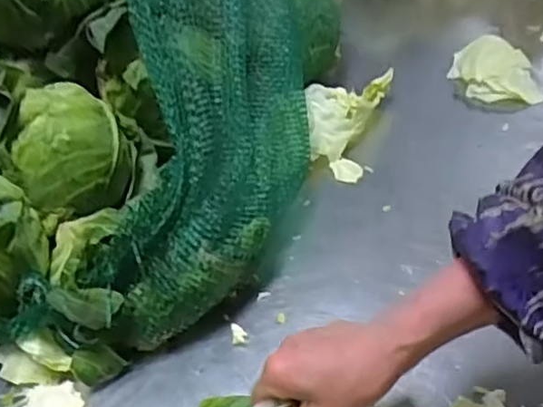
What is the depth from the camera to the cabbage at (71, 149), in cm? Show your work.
Edge pixels: (68, 82), (68, 216)
Physical span across the view: about 12.0 cm
Apparent span = 216 - 82 = 134 px
Focal length: about 650 px
Distance = focal length * physical span / apparent span = 650 * 12.0 / 134 = 58.2 cm
